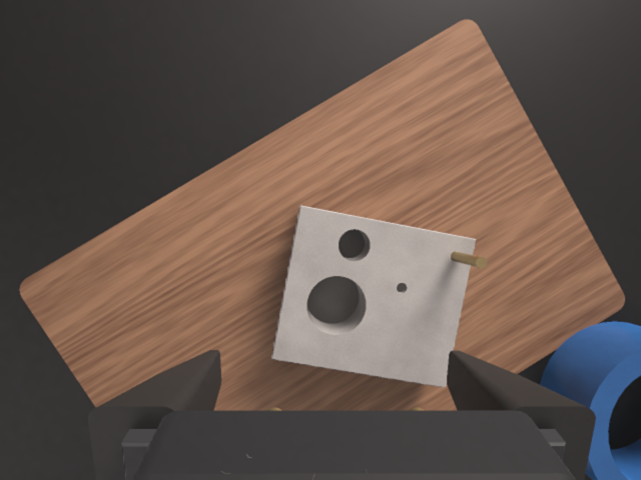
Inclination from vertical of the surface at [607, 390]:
90 deg
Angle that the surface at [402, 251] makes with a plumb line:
90 deg
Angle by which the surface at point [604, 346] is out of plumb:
0 deg
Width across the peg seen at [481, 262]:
0.006 m
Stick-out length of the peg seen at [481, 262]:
0.036 m
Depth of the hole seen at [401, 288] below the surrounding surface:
0.004 m
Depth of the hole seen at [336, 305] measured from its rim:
0.027 m
